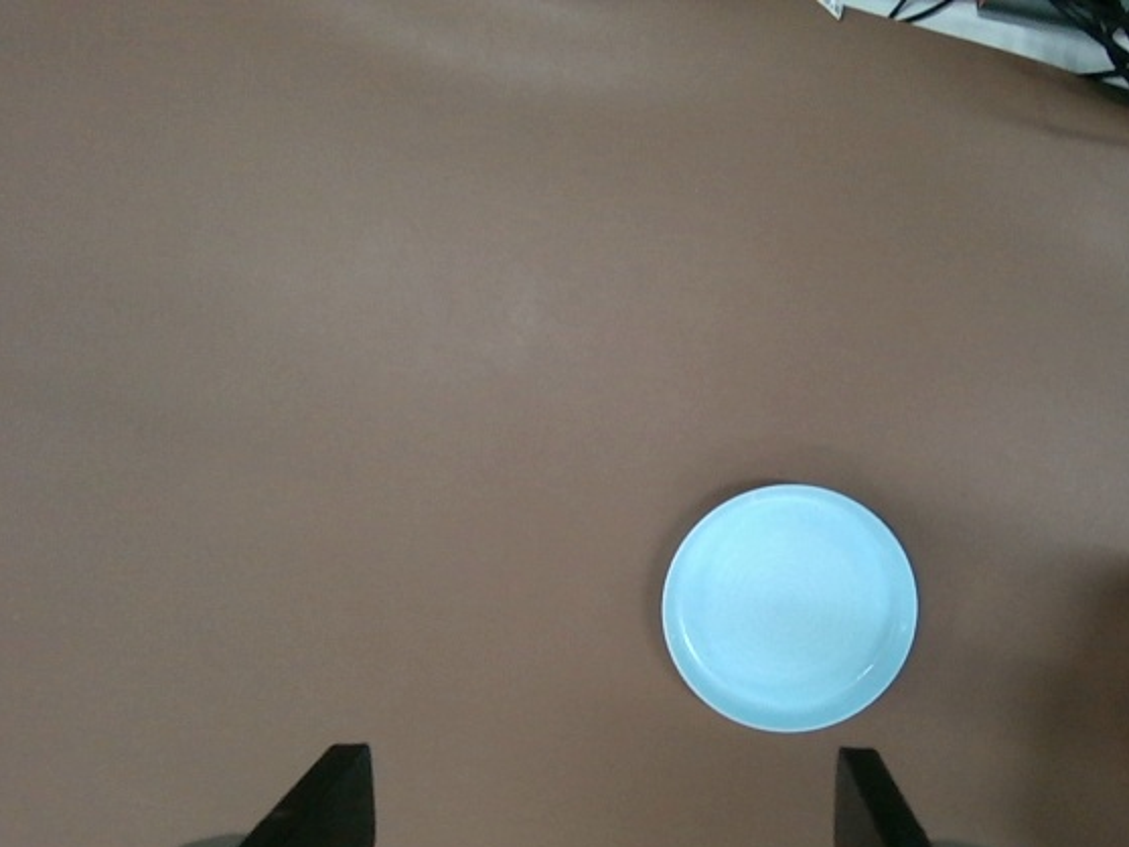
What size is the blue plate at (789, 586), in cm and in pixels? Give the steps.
True size ≈ 18.6 cm
Opposite edges: (663, 607), (917, 607)
Apparent size = 917 - 663 = 254 px
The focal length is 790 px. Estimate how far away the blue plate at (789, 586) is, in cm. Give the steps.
Depth = focal length × true size / apparent size = 790 × 18.6 / 254 = 57.9 cm
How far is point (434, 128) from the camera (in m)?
0.567
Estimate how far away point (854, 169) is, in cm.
55.8
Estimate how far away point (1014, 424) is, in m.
0.573
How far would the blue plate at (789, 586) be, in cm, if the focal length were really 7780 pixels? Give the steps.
Depth = focal length × true size / apparent size = 7780 × 18.6 / 254 = 569.7 cm
